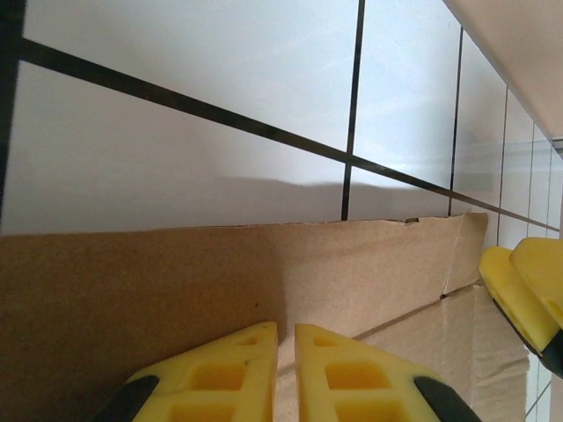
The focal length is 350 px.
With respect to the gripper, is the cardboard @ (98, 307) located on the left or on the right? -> left
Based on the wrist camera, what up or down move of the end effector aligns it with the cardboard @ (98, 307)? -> 3 cm up
